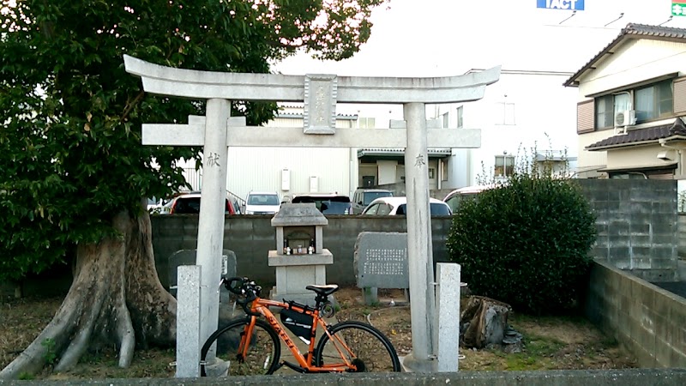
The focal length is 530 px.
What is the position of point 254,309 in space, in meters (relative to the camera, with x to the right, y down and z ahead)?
(-0.91, 1.19, 5.43)

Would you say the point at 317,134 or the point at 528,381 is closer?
the point at 528,381

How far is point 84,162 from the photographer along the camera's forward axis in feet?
19.8

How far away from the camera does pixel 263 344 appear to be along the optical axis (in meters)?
6.77

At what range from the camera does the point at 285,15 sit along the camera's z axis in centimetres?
1066

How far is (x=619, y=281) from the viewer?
677cm

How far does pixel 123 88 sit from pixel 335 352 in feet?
13.0

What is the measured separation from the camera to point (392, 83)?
567cm

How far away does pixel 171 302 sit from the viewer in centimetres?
697

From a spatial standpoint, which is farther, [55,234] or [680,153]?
[680,153]

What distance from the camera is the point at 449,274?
498 cm

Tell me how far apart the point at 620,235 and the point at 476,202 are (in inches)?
132

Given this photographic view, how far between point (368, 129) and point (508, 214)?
320 cm

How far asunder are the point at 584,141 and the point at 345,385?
22.3 metres

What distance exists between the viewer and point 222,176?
18.2ft

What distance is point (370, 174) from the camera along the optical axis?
107 feet

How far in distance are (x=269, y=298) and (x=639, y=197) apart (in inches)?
277

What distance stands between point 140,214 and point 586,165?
69.3 ft

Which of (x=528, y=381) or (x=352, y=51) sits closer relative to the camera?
(x=528, y=381)

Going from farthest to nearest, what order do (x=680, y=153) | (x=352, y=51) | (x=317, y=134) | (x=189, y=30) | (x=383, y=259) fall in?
1. (x=680, y=153)
2. (x=352, y=51)
3. (x=383, y=259)
4. (x=189, y=30)
5. (x=317, y=134)

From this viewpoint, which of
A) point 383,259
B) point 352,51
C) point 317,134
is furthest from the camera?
point 352,51

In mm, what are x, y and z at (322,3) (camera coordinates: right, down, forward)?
(-427, -4020, 11203)

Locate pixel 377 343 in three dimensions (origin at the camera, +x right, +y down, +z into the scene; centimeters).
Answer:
(43, 186, 654)
